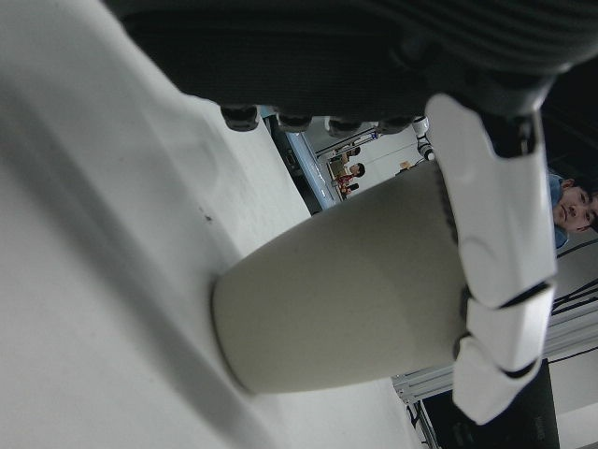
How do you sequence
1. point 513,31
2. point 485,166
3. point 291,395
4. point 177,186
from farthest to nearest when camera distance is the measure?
point 291,395 > point 177,186 > point 485,166 > point 513,31

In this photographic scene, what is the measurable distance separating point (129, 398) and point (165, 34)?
8.5 cm

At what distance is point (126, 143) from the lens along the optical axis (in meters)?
0.157

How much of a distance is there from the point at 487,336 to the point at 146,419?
3.56 inches

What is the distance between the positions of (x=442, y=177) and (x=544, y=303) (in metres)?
0.045

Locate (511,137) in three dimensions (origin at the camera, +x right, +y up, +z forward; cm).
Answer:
(3.8, 1.5, 7.8)

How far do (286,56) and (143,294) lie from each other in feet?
0.275

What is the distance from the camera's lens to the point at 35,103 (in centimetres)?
11.6

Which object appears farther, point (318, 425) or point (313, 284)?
point (318, 425)

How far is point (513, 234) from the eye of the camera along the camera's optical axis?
86mm

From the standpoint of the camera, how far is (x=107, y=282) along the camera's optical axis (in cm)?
11.6

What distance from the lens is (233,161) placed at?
294 mm

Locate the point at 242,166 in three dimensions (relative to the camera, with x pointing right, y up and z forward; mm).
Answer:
(-42, 40, 311)

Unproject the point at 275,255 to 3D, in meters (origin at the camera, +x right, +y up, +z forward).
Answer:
(-0.009, -0.012, 0.158)

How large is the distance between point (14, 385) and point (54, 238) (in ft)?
0.119

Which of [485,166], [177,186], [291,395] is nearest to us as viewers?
[485,166]

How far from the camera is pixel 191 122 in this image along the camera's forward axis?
0.239m

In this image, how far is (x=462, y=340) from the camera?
0.126m

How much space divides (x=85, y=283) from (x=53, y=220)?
0.057 ft

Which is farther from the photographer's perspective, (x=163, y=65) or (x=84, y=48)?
(x=84, y=48)

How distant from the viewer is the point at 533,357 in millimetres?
113

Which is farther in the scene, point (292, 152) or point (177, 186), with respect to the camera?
point (292, 152)

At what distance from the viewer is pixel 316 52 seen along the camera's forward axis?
3.24 inches
